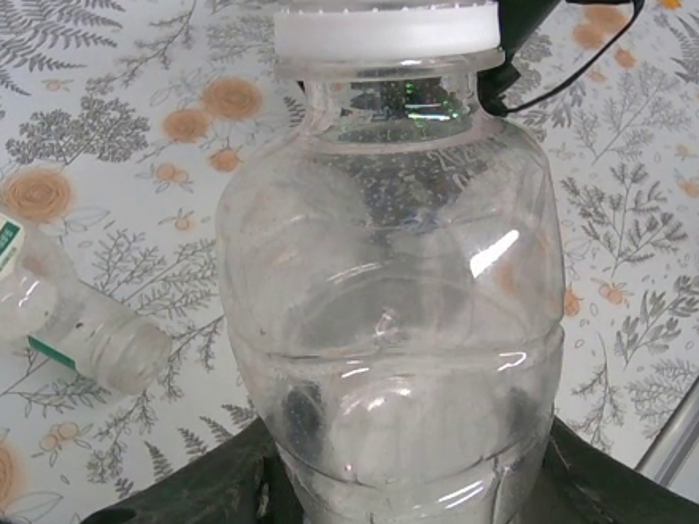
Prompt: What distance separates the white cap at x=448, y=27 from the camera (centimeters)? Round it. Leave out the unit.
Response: 8

